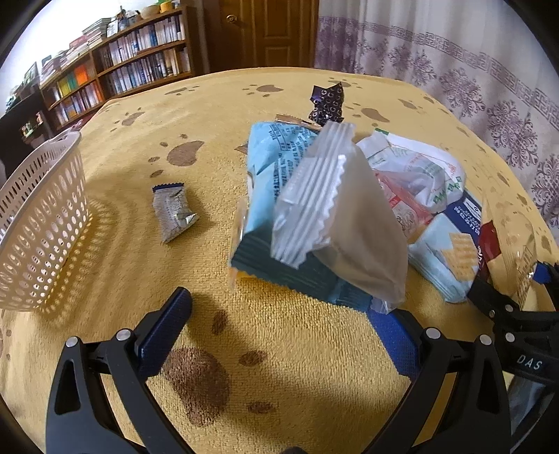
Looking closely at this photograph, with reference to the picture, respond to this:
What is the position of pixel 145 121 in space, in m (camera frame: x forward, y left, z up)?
(0.235, 0.186, 0.152)

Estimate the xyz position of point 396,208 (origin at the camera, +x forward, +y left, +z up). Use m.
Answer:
(0.117, -0.072, 0.012)

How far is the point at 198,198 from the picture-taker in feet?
0.506

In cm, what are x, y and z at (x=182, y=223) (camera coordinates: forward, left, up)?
(12.9, 6.1, 0.4)

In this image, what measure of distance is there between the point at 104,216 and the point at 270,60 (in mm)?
1654

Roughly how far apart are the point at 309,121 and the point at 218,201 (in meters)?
0.151

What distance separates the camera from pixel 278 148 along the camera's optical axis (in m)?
0.095

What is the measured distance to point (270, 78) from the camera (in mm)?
327

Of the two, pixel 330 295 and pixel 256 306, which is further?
pixel 256 306

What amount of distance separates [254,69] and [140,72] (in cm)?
142.4

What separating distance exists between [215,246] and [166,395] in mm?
97

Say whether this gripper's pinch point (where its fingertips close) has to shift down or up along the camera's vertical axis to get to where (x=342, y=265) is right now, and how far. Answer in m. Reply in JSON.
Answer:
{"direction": "up", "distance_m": 0.024}

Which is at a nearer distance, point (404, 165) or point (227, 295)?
point (227, 295)

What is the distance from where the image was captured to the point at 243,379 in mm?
88

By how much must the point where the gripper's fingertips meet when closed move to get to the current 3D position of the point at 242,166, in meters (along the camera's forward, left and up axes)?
(0.045, 0.029, 0.088)

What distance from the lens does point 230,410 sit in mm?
77

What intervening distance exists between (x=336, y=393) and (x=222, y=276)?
92mm

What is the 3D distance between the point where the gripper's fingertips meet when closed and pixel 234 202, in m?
0.065

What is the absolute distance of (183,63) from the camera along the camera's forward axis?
3.379 feet

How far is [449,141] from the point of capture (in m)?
0.230

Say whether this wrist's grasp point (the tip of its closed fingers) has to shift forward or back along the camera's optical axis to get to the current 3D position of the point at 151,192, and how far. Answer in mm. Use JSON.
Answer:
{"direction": "forward", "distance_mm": 28}

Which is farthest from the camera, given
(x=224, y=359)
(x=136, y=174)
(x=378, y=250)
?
(x=136, y=174)

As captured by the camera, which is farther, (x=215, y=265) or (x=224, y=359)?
(x=215, y=265)

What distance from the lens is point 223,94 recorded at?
10.94 inches

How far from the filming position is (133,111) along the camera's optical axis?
0.857 feet

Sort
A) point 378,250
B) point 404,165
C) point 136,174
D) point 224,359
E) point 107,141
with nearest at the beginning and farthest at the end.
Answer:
point 378,250 < point 224,359 < point 404,165 < point 136,174 < point 107,141

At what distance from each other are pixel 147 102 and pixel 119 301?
341mm
